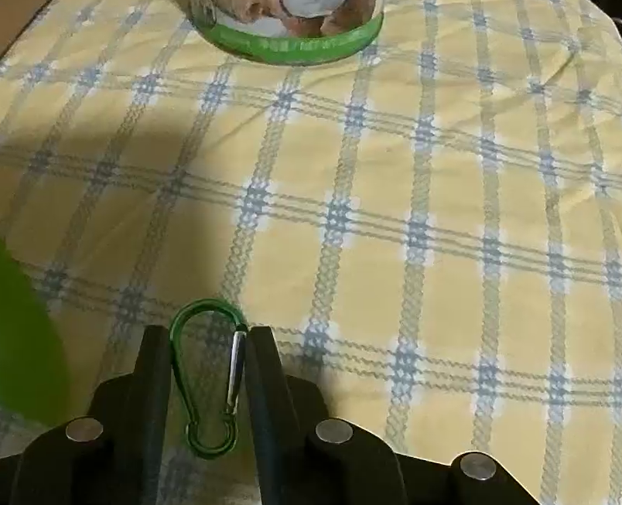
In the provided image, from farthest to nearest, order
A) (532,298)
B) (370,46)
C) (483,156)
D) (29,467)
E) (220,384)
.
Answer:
(370,46) → (483,156) → (532,298) → (220,384) → (29,467)

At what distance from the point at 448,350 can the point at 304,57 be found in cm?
13.2

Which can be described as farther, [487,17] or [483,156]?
[487,17]

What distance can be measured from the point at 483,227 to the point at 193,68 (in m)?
0.14

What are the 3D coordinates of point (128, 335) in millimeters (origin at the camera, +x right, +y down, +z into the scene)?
(-55, 26, 138)

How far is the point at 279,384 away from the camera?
0.10 metres

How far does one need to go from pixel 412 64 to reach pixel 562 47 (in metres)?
0.10

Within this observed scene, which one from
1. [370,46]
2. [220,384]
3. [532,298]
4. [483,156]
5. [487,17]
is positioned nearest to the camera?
[220,384]

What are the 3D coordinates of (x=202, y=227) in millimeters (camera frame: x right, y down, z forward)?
(-37, -8, 157)

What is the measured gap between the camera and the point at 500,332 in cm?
15.2

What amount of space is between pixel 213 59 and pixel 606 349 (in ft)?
0.66

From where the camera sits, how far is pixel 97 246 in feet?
0.49

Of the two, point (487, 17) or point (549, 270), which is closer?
point (549, 270)

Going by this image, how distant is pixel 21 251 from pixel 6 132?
62 millimetres

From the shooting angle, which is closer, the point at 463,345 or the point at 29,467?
the point at 29,467

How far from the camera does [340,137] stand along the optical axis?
0.591ft

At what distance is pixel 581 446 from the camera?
0.14 metres

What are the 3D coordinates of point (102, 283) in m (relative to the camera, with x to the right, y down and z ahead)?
(-0.067, 0.011, 0.144)

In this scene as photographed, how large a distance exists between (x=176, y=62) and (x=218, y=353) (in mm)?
129

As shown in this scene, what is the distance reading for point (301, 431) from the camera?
0.283ft

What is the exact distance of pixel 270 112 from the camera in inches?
7.15

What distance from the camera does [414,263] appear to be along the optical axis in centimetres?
16.0

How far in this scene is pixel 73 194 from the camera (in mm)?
158
